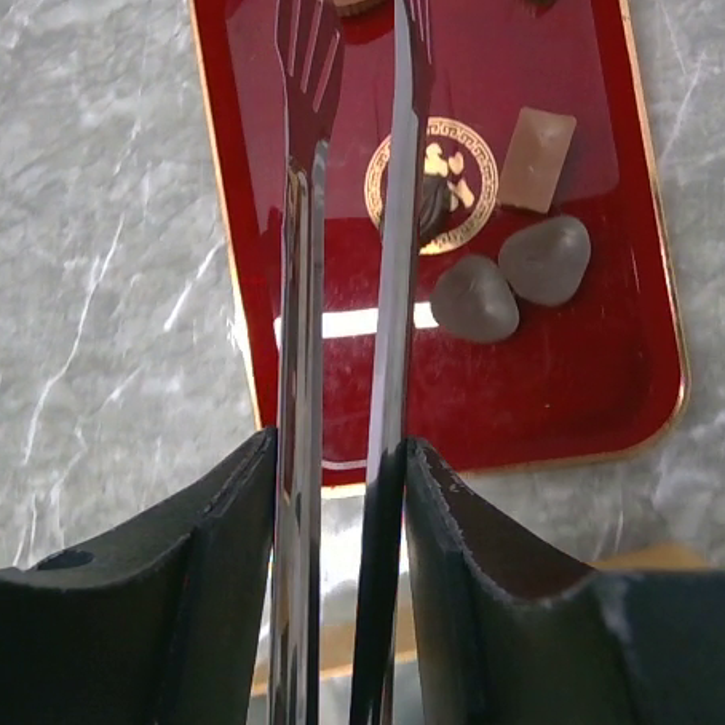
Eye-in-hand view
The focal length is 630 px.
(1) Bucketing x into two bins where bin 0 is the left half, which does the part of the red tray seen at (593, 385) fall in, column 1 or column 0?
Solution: Column 1
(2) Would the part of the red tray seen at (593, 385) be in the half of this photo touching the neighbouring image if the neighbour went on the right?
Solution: Yes
